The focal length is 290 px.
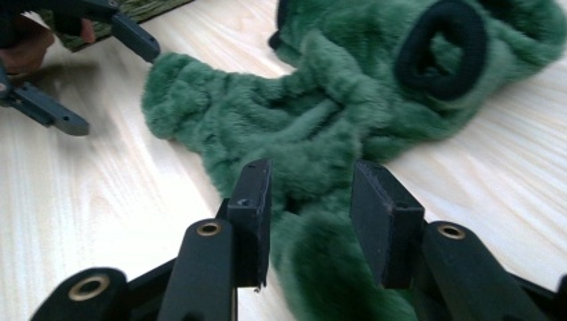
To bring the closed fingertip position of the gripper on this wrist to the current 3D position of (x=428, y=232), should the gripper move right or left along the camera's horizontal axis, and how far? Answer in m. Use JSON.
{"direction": "right", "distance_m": 0.024}

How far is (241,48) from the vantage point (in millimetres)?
259

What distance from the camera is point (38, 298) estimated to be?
152mm

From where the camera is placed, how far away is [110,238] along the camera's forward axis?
0.549 feet

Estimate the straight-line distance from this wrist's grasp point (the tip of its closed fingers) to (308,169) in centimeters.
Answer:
3.8

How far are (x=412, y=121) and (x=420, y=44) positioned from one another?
0.041 meters

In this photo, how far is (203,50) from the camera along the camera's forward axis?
0.871ft

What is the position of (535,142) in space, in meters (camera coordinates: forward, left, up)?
(0.170, -0.149, 0.011)

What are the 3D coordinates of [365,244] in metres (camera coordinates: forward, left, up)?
(0.086, -0.024, -0.025)

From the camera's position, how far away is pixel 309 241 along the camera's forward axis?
119 millimetres

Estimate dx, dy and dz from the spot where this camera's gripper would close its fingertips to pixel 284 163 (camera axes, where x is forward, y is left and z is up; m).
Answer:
(0.040, 0.008, 0.005)

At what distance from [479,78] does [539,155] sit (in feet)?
0.272

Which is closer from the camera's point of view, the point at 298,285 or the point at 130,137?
the point at 298,285

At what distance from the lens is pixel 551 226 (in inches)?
5.61

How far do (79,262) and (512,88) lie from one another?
0.291m

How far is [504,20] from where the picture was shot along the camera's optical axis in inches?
6.98

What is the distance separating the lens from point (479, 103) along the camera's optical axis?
171mm

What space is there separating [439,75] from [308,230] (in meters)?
0.097

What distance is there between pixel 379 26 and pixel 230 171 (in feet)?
0.396

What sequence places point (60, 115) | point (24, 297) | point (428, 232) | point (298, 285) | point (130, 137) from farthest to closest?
point (130, 137) → point (60, 115) → point (24, 297) → point (298, 285) → point (428, 232)

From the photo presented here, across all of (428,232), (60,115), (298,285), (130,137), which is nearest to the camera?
(428,232)

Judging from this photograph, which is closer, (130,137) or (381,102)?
(381,102)

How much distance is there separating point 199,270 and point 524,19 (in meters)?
0.221

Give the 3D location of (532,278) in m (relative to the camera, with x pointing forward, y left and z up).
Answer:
(0.131, -0.113, -0.054)

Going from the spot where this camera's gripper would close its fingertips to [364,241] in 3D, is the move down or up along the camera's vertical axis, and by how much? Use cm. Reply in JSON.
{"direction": "down", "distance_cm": 1.8}

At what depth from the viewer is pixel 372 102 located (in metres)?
0.157

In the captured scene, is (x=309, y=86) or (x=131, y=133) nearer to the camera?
(x=309, y=86)
